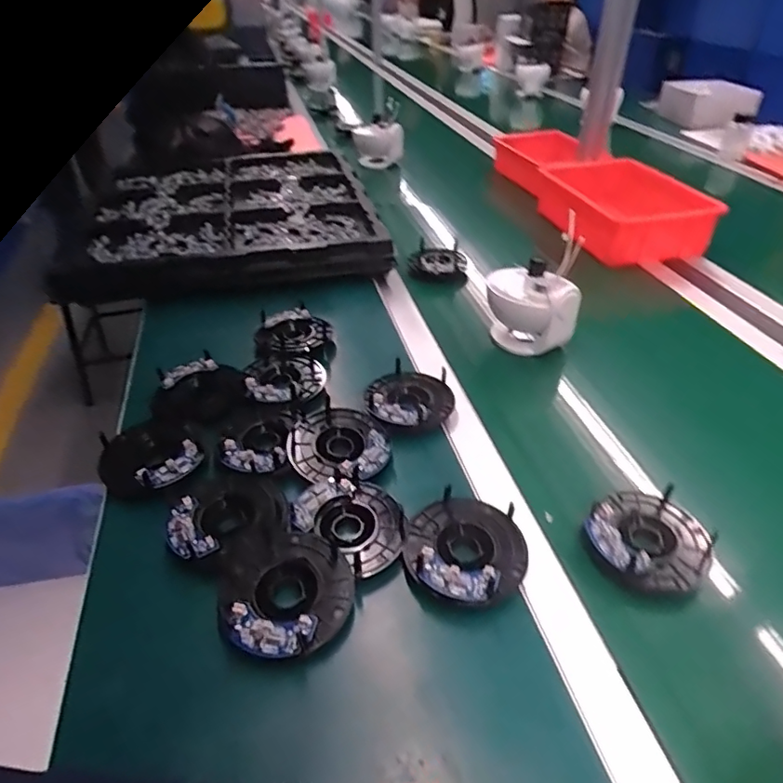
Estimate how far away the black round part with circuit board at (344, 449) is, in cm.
56.5
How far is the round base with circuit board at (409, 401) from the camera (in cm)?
63.0
